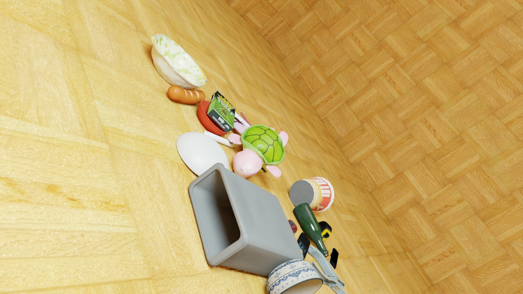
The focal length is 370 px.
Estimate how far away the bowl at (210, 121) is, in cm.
107.7
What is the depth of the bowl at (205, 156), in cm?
88.8
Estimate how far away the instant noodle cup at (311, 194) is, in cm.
128.2
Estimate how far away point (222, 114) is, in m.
1.088
